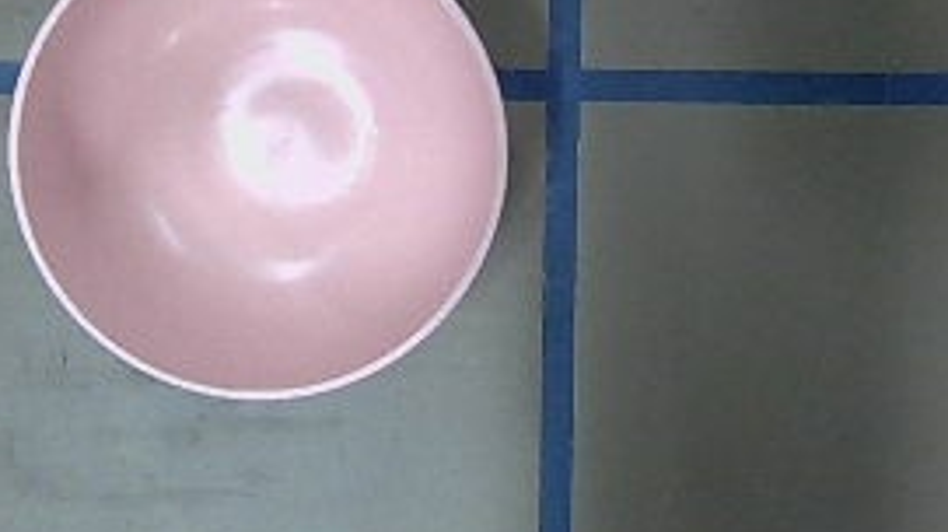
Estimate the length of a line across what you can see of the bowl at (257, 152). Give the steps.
Actual size ≈ 13.5 cm
Edge pixels: (8, 152), (505, 152)
Size in pixels = 505 - 8 = 497 px
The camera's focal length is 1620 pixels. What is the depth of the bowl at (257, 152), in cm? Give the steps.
Distance = focal length · actual size / size in pixels = 1620 · 13.5 / 497 = 44.0 cm
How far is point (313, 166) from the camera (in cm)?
48.7
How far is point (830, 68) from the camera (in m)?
0.492
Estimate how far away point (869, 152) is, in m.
0.494
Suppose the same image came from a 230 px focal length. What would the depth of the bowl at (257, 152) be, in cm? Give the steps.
Distance = focal length · actual size / size in pixels = 230 · 13.5 / 497 = 6.2 cm
